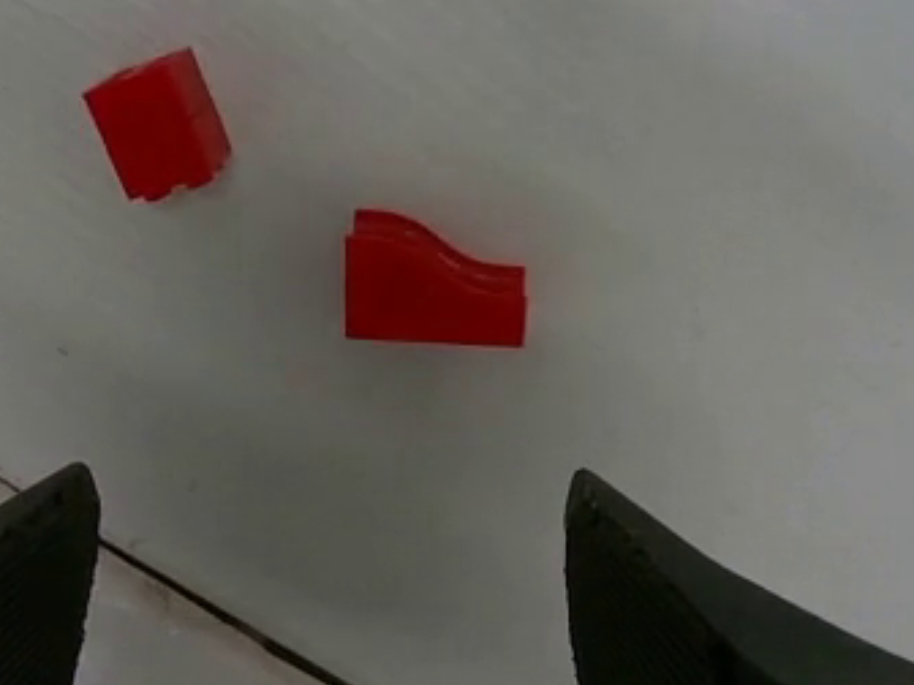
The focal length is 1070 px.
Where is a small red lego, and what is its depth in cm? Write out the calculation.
Pixel: (159, 118)
Edges: (136, 68), (183, 187)
Size in the image = √((183 - 136)² + (187 - 68)²) = 128 px
Actual size ≈ 2.1 cm
Distance from the camera = focal length · actual size / size in the image = 1070 · 2.1 / 128 = 17.6 cm
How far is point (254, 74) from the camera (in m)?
0.186
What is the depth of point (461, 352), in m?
0.206
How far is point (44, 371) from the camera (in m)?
0.217
